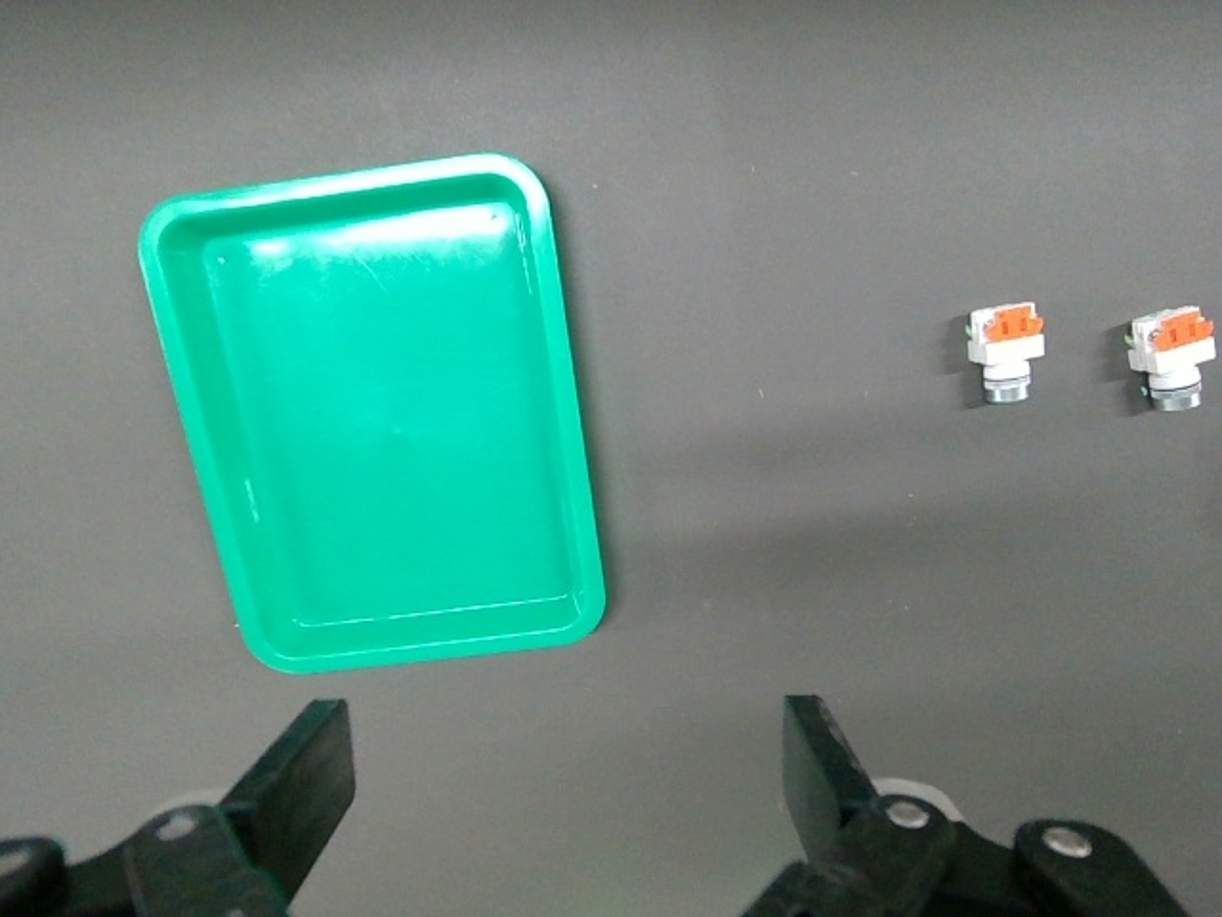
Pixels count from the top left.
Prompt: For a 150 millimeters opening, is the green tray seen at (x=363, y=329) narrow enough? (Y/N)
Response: N

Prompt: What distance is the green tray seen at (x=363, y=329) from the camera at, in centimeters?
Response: 50.4 centimeters

